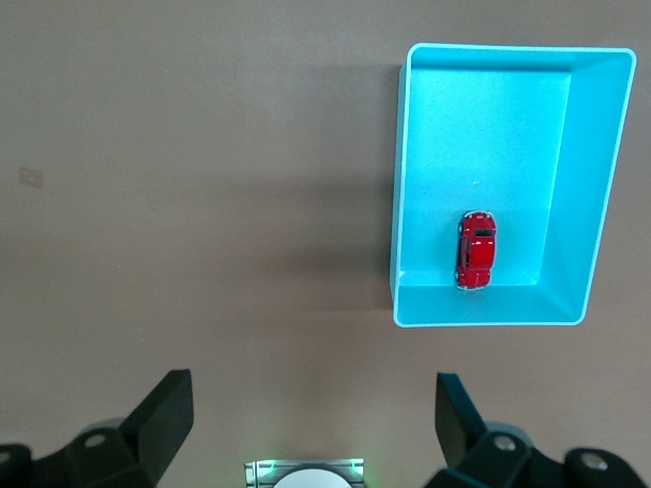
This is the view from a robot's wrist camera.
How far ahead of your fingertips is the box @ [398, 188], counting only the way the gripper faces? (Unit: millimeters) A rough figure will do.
332 millimeters more.
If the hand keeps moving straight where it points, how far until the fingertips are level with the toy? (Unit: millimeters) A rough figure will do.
Approximately 384 millimeters.
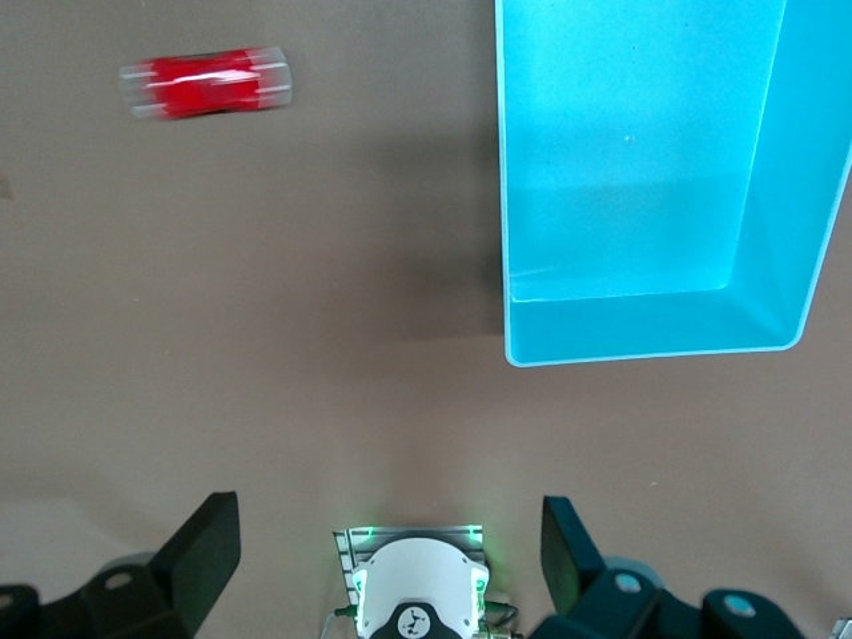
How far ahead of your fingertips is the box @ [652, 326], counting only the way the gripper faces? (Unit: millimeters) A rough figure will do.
307 millimeters more.
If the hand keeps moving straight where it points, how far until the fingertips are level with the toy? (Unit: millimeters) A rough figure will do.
Approximately 294 millimeters.
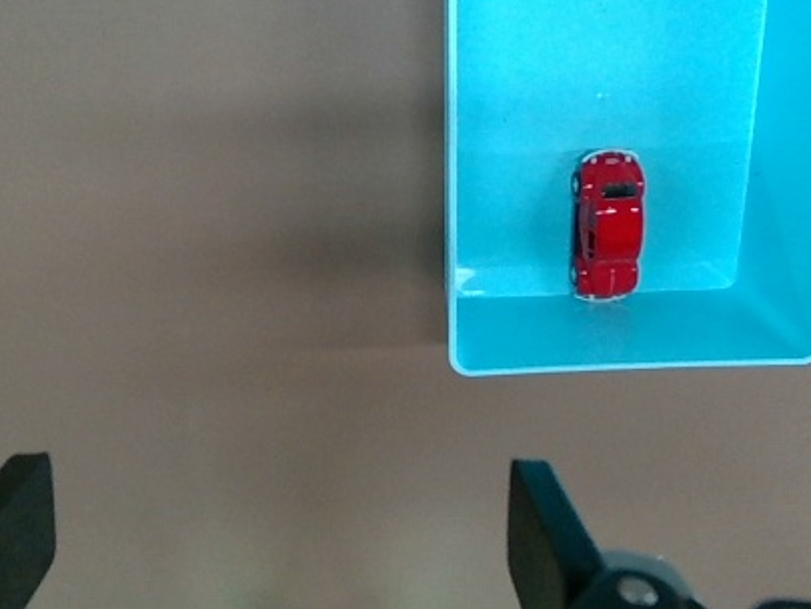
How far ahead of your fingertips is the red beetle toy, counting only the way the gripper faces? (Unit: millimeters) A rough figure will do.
371 millimeters more.
